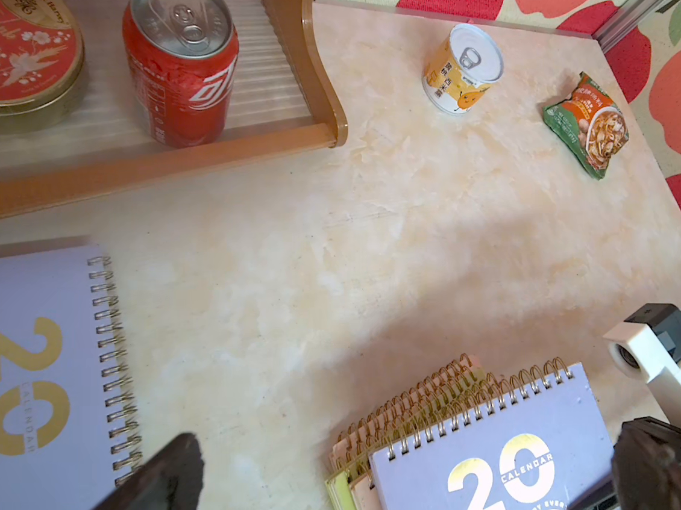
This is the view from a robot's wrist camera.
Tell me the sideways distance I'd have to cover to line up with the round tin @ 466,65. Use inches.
right by 2.8 inches

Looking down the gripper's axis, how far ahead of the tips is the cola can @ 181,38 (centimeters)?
19.2 centimeters

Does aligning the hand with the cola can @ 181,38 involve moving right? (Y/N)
N

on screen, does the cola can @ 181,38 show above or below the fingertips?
above

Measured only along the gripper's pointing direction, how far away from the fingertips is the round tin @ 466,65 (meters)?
0.401 meters

